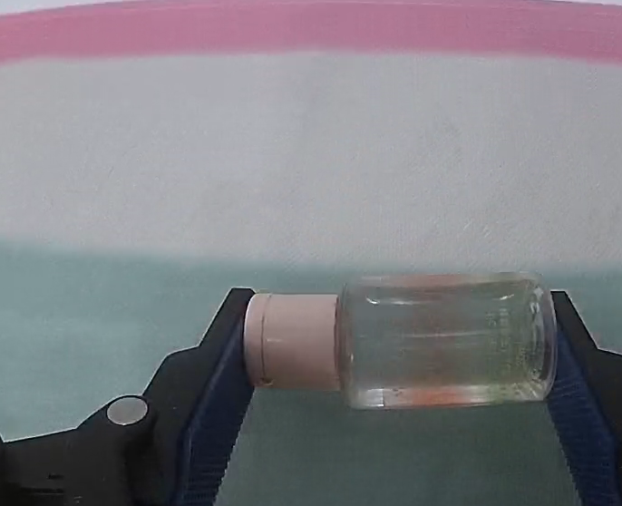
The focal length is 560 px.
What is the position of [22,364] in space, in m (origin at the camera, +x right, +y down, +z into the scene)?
(-0.086, 0.036, 0.148)

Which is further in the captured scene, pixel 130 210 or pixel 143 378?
pixel 130 210

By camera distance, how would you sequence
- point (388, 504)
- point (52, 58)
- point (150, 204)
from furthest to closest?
point (52, 58) → point (150, 204) → point (388, 504)

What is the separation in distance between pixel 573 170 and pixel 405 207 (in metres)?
0.053

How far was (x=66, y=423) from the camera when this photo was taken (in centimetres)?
14.0

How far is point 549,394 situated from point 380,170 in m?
0.085

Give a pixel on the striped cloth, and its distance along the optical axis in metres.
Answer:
(306, 146), 0.167 metres

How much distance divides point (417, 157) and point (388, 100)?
0.024 meters

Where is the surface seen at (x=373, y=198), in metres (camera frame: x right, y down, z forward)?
(0.018, -0.016, 0.157)

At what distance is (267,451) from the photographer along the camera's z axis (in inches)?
5.20

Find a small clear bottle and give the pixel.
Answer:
(444,340)

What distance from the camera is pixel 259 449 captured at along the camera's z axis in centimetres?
13.3

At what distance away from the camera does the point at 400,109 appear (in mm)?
169

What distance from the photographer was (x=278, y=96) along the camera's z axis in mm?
177

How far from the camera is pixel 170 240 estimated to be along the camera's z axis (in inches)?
6.29

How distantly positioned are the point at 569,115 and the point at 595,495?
0.419 ft

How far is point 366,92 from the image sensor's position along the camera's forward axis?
17.4 centimetres

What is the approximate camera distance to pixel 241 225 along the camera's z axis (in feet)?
0.521

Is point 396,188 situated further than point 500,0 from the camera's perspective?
No
